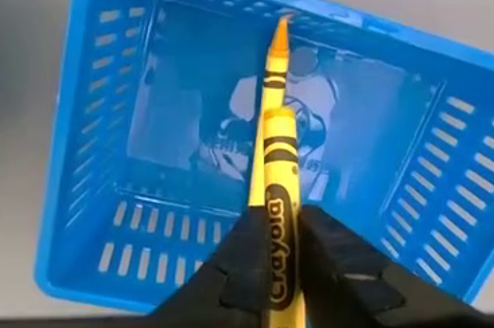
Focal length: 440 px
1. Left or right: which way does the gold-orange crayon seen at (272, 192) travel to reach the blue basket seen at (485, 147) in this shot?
right
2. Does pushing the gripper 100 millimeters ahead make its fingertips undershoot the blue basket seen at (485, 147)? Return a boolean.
false
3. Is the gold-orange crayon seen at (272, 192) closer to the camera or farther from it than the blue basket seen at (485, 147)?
closer
